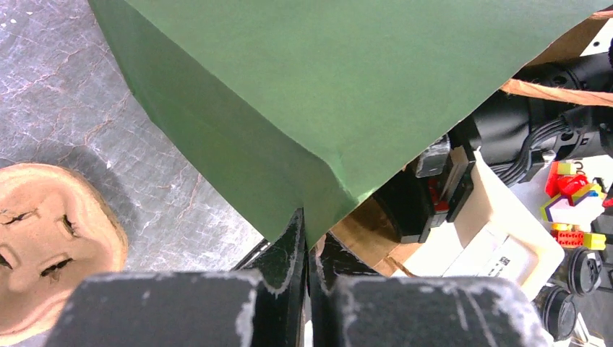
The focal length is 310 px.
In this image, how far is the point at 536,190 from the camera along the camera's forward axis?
65.7 cm

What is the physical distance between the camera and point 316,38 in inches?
5.17

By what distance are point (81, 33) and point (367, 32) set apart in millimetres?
276

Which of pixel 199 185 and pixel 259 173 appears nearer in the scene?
pixel 259 173

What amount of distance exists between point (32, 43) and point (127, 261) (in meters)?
0.203

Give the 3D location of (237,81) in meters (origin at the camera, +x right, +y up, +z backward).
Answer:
(-0.030, 0.038, -0.128)

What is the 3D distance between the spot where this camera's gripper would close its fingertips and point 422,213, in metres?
0.079

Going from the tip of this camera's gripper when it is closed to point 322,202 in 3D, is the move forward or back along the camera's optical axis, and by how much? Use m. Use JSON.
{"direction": "back", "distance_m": 0.035}

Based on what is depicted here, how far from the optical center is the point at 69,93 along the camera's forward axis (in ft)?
0.884

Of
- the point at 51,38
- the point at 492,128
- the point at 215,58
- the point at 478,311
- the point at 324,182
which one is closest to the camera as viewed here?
the point at 478,311

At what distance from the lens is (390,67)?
11.9cm

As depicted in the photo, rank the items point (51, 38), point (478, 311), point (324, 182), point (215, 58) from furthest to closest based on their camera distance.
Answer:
point (51, 38), point (215, 58), point (324, 182), point (478, 311)

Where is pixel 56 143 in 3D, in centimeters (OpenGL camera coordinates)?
(-21.9, 2.7, -26.6)

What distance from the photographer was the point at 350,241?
0.685 ft

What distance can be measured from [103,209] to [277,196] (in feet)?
0.501

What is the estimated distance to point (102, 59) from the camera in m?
0.281

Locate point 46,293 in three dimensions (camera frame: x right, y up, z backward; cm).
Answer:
(-18.5, -8.3, -21.7)

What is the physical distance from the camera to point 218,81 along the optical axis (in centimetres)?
13.2

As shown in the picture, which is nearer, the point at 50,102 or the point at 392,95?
the point at 392,95

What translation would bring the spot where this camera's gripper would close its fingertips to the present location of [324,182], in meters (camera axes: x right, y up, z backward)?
(0.006, 0.016, 0.042)

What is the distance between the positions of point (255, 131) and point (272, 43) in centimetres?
3.9

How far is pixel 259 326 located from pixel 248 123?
104mm

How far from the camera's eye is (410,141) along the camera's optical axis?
0.105 meters

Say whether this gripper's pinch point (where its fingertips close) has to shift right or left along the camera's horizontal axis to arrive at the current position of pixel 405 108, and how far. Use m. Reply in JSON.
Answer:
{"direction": "right", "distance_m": 0.035}

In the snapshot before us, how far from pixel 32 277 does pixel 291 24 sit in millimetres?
266

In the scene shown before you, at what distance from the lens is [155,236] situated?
306 millimetres
